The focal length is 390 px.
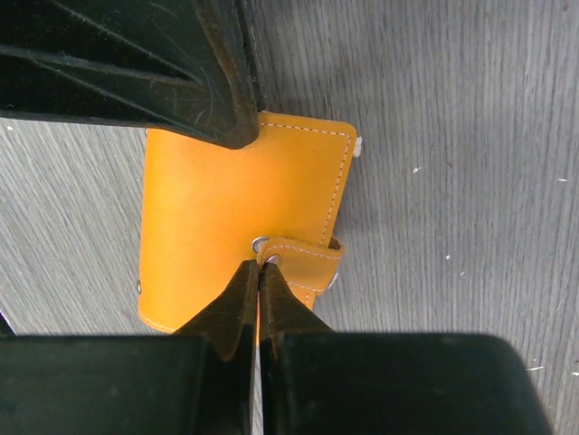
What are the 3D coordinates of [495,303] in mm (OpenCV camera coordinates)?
(95, 40, 185)

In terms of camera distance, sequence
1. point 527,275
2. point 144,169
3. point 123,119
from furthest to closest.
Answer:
point 527,275, point 144,169, point 123,119

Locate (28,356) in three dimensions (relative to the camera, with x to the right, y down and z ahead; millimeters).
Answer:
(-22, 12, 32)

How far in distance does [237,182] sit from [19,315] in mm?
152

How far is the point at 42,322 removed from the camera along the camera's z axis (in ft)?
0.652

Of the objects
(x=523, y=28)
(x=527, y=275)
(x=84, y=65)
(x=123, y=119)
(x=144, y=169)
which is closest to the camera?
(x=84, y=65)

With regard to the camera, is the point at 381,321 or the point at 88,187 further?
the point at 381,321

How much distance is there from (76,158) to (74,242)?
43mm

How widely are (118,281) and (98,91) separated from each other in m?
0.112

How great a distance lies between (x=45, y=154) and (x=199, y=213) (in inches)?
2.81

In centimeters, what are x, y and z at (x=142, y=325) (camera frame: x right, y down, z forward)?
(-7.7, 5.6, 19.8)

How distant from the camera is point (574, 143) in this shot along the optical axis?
150mm

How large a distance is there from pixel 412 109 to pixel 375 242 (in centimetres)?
5.7

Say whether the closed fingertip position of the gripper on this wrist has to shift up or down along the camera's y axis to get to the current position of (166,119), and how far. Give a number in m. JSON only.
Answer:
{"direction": "up", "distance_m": 0.048}

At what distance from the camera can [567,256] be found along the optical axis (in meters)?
0.173

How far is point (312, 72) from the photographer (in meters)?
0.139

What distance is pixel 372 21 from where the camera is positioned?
131 millimetres

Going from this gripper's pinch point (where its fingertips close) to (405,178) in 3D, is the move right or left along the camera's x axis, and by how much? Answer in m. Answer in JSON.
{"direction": "right", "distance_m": 0.058}

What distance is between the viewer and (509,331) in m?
0.193

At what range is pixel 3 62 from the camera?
0.085 m

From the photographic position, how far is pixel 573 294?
18.2cm

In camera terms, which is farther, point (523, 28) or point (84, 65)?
point (523, 28)

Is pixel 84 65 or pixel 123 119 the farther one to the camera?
pixel 123 119

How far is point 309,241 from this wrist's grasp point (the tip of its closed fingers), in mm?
23

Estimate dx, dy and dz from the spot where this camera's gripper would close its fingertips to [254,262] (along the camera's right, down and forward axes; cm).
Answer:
(0.0, -0.4, -0.9)

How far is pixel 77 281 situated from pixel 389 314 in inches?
6.02

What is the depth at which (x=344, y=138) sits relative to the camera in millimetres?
132
